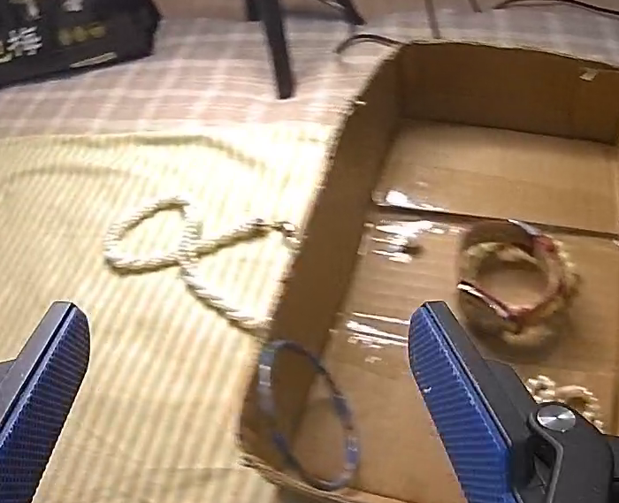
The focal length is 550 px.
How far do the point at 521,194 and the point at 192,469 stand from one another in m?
0.238

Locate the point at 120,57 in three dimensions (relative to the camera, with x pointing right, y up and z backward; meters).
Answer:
(-0.181, 0.185, -0.477)

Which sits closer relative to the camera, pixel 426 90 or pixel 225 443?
pixel 225 443

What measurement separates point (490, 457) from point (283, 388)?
0.167 meters

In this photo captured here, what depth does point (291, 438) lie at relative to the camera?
0.831 ft

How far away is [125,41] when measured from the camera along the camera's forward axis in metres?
0.465

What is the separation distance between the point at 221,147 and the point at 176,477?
227mm

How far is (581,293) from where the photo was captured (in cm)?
26.9

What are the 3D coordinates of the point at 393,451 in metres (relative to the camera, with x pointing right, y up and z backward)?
(0.040, -0.095, -0.244)

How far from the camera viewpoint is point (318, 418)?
260mm

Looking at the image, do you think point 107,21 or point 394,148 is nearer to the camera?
point 394,148

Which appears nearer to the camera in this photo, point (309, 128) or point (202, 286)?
point (202, 286)

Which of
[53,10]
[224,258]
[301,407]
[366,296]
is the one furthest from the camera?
[53,10]

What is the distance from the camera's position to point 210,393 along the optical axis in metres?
0.280

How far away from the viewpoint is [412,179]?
1.084 feet

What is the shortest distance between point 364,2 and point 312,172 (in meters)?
0.217

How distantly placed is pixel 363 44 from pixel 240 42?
0.115m

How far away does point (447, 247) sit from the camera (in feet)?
0.990

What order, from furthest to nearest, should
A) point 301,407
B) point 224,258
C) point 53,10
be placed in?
point 53,10, point 224,258, point 301,407

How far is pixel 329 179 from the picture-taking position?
275 millimetres

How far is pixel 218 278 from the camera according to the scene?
1.062ft

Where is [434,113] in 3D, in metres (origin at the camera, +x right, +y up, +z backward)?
(0.085, 0.090, -0.351)

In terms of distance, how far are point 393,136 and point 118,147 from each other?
0.213 metres
